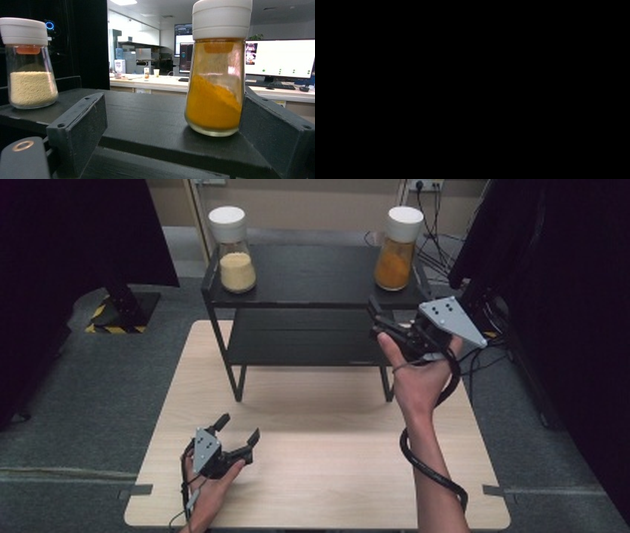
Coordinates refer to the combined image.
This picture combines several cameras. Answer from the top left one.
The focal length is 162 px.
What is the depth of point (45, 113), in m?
0.22
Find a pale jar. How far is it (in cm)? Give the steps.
Position in the image: (30, 67)
Edges: (23, 19), (35, 108)
Size in pixels = sqrt((35 - 23)**2 + (108 - 19)**2) = 90 px
Actual size ~ 12.3 cm
Depth = focal length * actual size / size in pixels = 162 * 12.3 / 90 = 22.1 cm
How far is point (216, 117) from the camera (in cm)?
15.7
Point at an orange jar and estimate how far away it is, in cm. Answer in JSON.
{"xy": [217, 85], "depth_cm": 15.4}
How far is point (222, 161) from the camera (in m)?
0.13
